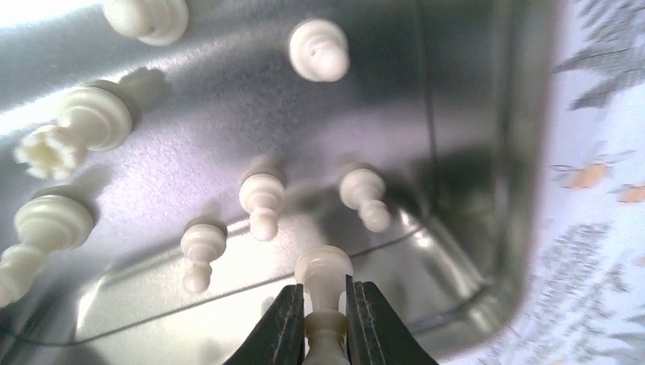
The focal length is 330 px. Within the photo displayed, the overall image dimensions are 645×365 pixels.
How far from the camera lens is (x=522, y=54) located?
0.106 m

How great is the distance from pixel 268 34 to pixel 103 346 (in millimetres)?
142

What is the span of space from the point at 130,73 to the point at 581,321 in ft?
0.915

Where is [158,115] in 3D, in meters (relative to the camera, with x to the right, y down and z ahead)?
(-0.047, -0.020, 0.093)

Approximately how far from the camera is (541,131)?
12.5 cm

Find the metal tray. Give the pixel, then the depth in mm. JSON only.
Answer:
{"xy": [190, 91], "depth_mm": 91}

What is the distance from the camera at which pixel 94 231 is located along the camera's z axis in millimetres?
110

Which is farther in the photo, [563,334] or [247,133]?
[563,334]

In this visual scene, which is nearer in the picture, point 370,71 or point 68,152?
point 68,152

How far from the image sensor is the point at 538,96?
0.382ft

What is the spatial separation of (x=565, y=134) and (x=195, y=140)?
0.458 ft

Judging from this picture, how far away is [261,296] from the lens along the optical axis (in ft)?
0.446

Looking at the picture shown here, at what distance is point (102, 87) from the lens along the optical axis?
0.283 ft

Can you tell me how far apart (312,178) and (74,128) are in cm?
6.7

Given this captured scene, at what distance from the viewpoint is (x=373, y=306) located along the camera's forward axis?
2.98 inches

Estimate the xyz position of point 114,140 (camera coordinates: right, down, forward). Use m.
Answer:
(-0.057, -0.012, 0.088)

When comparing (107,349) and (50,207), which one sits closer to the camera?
(50,207)

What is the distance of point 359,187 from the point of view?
0.363 ft
